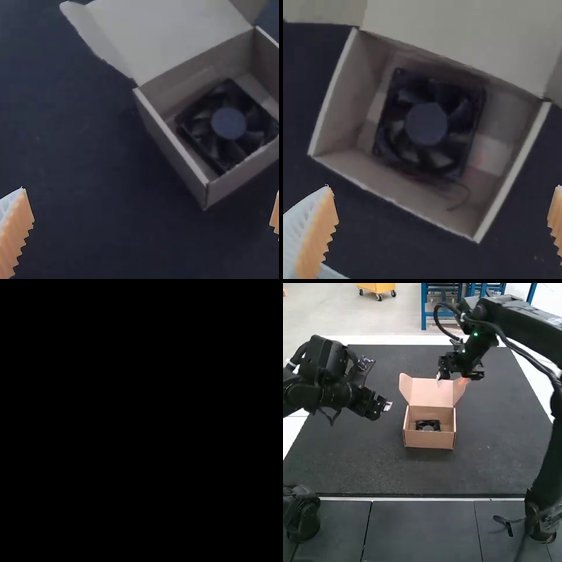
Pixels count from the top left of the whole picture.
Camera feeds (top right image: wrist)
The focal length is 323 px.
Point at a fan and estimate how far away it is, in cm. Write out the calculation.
Location: (427, 129)
Edge pixels: (414, 174), (440, 81)
Span in the image = √((440 − 414)² + (174 − 81)²) = 97 px
Actual span ≈ 9.8 cm
Distance = focal length × actual span ÷ span in the image = 323 × 9.8 ÷ 97 = 32.6 cm
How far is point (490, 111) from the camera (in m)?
0.320
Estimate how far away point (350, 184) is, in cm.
36.8
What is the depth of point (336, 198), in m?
0.374
